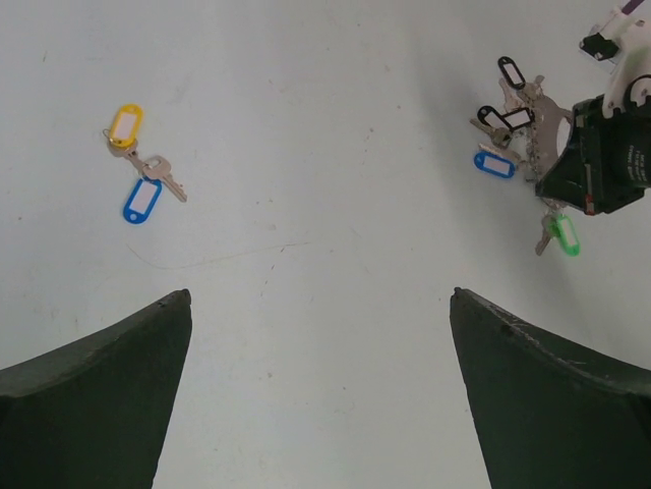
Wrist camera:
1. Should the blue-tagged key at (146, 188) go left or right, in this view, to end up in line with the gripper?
Right.
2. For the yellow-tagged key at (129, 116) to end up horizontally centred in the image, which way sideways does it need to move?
Right.
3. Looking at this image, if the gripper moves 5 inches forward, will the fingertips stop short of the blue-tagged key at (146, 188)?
Yes.
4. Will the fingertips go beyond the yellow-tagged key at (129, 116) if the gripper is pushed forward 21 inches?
Yes.
